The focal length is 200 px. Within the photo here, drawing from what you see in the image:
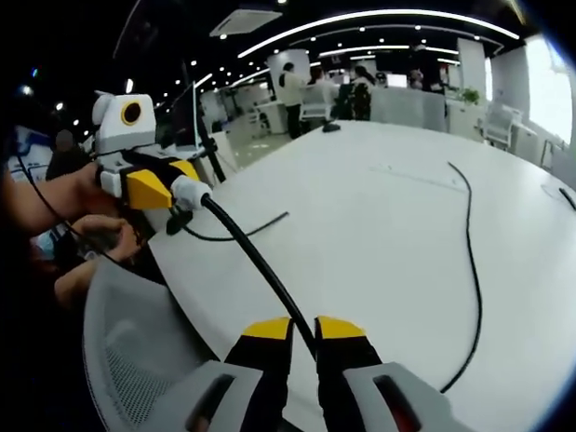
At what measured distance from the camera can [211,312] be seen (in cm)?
27.8

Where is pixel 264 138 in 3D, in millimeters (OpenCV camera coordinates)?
(-537, -1764, 4213)

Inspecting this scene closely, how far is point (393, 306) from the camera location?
219 mm

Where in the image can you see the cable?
(252, 253)

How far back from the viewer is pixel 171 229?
0.501m

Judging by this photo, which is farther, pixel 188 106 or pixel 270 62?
pixel 270 62

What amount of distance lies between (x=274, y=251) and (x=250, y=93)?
593.0 cm

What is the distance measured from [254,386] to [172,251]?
48.6cm

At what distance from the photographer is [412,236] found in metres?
0.301

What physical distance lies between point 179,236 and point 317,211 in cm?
37.3

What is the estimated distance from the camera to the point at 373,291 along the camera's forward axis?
0.807 feet

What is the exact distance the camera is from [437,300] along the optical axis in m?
0.198

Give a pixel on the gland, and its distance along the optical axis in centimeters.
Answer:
(187,192), 11.0 centimeters

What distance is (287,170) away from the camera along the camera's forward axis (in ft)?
2.084

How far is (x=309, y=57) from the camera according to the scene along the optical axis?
4.586 metres

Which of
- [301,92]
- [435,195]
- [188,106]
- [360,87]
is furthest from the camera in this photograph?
[301,92]

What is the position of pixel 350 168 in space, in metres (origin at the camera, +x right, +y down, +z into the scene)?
(0.183, -0.140, 0.552)

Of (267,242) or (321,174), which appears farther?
(321,174)

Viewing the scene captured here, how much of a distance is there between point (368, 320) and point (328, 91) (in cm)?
310.2
